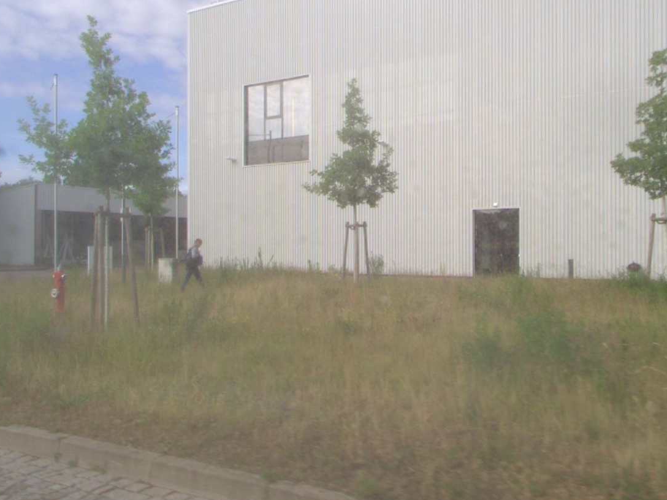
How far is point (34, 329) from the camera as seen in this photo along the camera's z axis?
8.51 metres

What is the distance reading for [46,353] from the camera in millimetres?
7860

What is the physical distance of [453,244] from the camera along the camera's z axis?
2635cm

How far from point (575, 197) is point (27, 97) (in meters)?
20.1

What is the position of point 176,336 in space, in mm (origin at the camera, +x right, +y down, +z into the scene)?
(-2183, 1160, 8562)

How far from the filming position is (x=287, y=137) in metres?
32.2

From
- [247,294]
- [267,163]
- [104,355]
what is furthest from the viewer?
[267,163]

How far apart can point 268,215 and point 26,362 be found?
24.5m

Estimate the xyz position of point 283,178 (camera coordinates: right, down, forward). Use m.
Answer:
(-2.54, -3.60, 31.31)

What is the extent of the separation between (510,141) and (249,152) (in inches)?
573

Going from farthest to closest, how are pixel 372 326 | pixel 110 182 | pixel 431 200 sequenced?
pixel 431 200 → pixel 110 182 → pixel 372 326

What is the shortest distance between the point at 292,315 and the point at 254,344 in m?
2.67

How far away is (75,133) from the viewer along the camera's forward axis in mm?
10894

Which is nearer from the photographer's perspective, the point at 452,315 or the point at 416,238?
the point at 452,315

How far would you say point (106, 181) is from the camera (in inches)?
438

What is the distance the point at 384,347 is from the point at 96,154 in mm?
5662

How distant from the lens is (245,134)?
3273 centimetres

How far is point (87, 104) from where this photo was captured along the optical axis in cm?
1023

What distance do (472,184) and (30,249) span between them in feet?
106

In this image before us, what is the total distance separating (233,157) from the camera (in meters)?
33.2

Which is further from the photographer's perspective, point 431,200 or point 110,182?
point 431,200

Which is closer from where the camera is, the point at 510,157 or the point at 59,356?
the point at 59,356

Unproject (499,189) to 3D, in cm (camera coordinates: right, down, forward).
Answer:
(708, -248, 2523)
